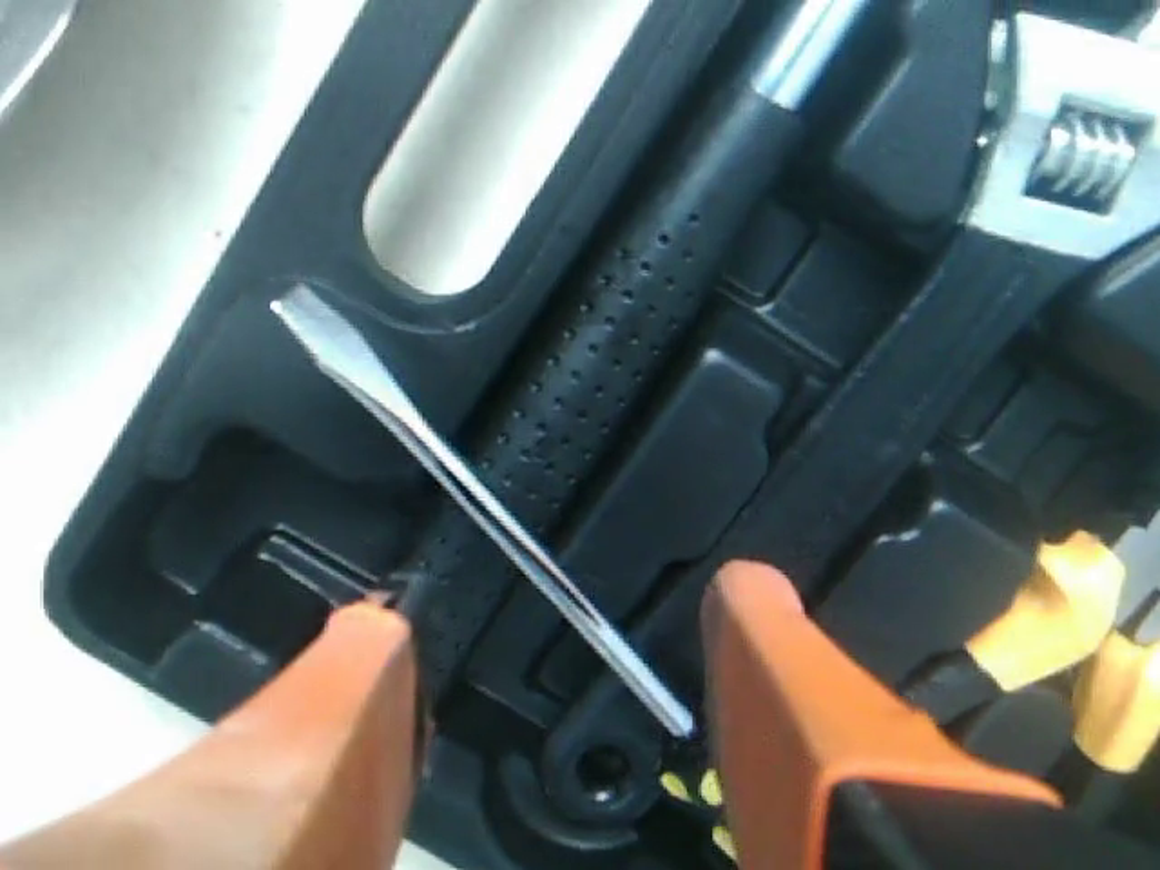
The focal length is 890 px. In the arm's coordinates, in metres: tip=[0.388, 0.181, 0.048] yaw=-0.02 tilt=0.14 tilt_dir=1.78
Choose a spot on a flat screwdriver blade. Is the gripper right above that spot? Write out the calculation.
Flat screwdriver blade: pixel (455, 475)
Going straight down, the gripper lands at: (577, 549)
Offset right in the image ≈ -0.019 m
Offset up in the image ≈ 0.015 m
Image right, in the arm's axes = (cos(yaw), sin(yaw)) = (cos(-0.02), sin(-0.02)) = (1.000, -0.020)
Image up, in the arm's axes = (-sin(yaw), cos(yaw)) = (0.020, 1.000)
Move = offset right × image right + offset up × image up = -0.019 × (1.000, -0.020) + 0.015 × (0.020, 1.000) = (-0.019, 0.015) m
New position = tip + move = (0.388, 0.181) + (-0.019, 0.015) = (0.369, 0.196) m
Length of the move = √((-0.019)² + 0.015²) = 0.024 m
Lined up (within 0.02 m)? 0.024 ≥ 0.02, so no
